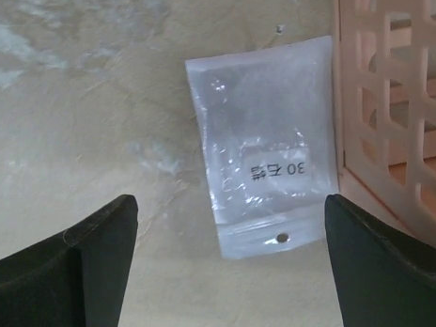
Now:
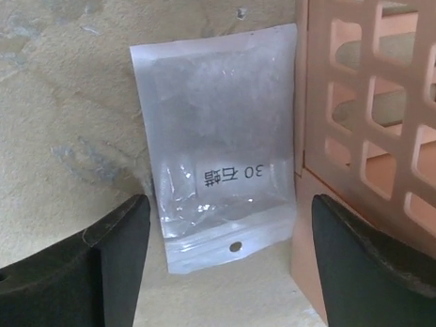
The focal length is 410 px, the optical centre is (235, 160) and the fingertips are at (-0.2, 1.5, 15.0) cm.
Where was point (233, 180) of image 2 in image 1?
[277, 176]
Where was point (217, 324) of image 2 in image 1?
[269, 311]
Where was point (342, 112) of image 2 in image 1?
[370, 113]
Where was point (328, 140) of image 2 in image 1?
[361, 140]
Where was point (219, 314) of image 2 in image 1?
[270, 301]
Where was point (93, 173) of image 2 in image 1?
[158, 164]
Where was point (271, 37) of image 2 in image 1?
[307, 48]
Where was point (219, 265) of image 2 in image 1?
[268, 254]
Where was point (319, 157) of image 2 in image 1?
[355, 156]
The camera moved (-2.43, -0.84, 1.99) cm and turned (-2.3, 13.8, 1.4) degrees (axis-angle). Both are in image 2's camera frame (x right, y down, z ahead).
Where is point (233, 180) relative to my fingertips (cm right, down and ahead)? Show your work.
Match in image 1: (277, 176)
Lens distortion: small
Without the rotation = (277, 176) rotated by (2.3, -13.8, -1.4) degrees = (178, 160)
Disparity in x = 178 - 233 = -55 px
Pixels from centre = 178 - 235 = -57 px
Depth = (focal length * move right - pixels from centre * move ahead) / disparity = (410 * (-2.43) - (-57) * 1.99) / (-55) = (-996.3 - (-113.43)) / (-55) = -882.87 / (-55) = 16.1 cm
Right of the camera = (x - centre x) * depth / focal length = (233 - 235) * 16.1 / 410 = -0.1 cm
Down from the camera = (y - centre y) * depth / focal length = (180 - 160) * 16.1 / 410 = 0.8 cm
Offset = (right, down, depth) - fingertips = (-0.1, 0.8, 16.1) - (-0.2, 1.5, 15.0) = (0.1, -0.7, 1.1) cm
Between the fingers? maybe
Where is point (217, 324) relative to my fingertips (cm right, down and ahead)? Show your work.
Match in image 1: (269, 311)
Lens distortion: small
Without the rotation = (269, 311) rotated by (2.3, -13.8, -1.4) degrees = (173, 294)
Disparity in x = 173 - 217 = -44 px
Pixels from centre = 173 - 235 = -62 px
Depth = (focal length * move right - pixels from centre * move ahead) / disparity = (410 * (-2.43) - (-62) * 1.99) / (-44) = (-996.3 - (-123.38)) / (-44) = -872.92 / (-44) = 19.8 cm
Right of the camera = (x - centre x) * depth / focal length = (217 - 235) * 19.8 / 410 = -0.9 cm
Down from the camera = (y - centre y) * depth / focal length = (324 - 160) * 19.8 / 410 = 7.9 cm
Offset = (right, down, depth) - fingertips = (-0.9, 7.9, 19.8) - (-0.2, 1.5, 15.0) = (-0.7, 6.4, 4.8) cm
Between the fingers? no
